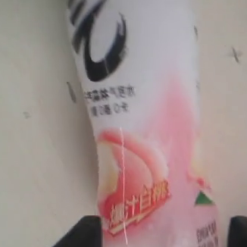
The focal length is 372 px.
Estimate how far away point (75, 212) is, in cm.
24.4
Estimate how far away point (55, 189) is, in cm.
24.4
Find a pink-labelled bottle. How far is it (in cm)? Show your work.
Position in the image: (142, 163)
Edges: (96, 142), (197, 129)
Span in the image = sqrt((197 - 96)^2 + (142 - 129)^2) = 102 px
Actual span: about 5.2 cm
Depth = focal length * actual span / span in the image = 372 * 5.2 / 102 = 19.0 cm
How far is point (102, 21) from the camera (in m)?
0.174
